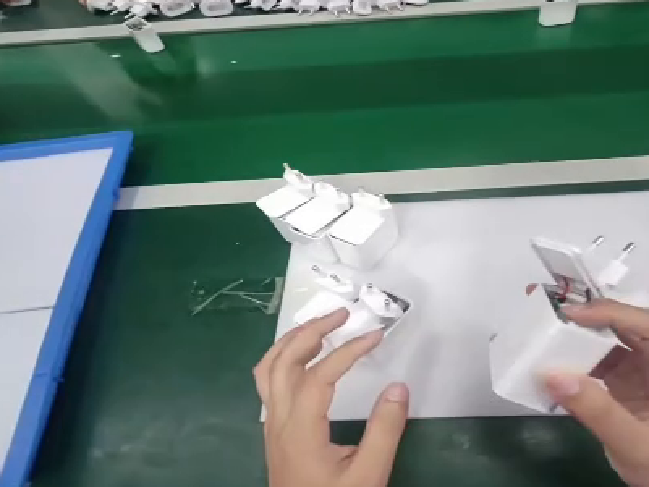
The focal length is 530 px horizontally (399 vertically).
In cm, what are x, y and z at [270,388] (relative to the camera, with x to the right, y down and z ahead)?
(-2.6, 10.3, 30.0)

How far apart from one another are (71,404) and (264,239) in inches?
8.73

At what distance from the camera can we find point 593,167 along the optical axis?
18.97 inches

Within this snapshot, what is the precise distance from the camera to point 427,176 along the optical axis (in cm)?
49.2

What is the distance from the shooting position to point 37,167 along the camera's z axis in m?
0.588

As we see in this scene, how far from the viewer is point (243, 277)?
486 millimetres

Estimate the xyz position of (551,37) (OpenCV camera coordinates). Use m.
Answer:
(0.327, -0.398, 0.696)

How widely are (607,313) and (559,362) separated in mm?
36

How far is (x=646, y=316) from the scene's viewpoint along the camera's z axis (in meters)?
0.212

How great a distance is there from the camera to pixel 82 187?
559 mm

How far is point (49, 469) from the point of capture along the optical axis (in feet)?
1.385

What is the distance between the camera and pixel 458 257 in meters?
0.441

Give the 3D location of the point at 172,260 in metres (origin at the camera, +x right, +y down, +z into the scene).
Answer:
(-0.134, 0.019, 0.519)

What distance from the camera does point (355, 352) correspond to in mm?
277
